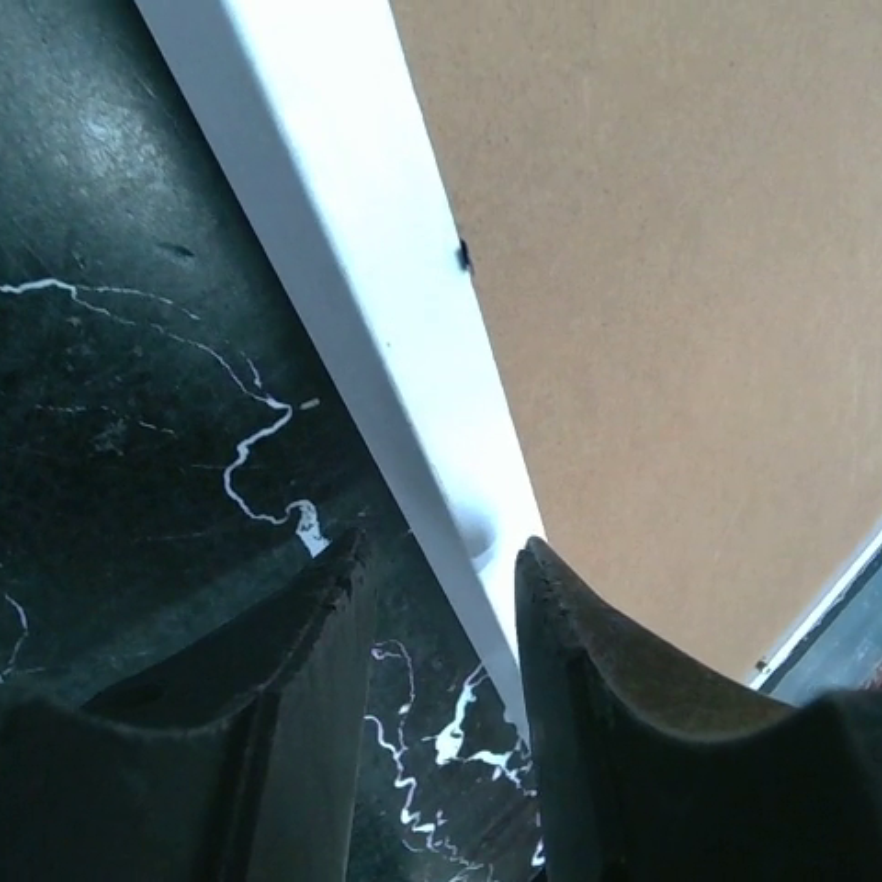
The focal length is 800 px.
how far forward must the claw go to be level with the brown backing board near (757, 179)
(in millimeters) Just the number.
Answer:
75
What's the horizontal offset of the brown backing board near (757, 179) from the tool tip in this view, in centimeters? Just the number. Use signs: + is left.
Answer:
-6.9
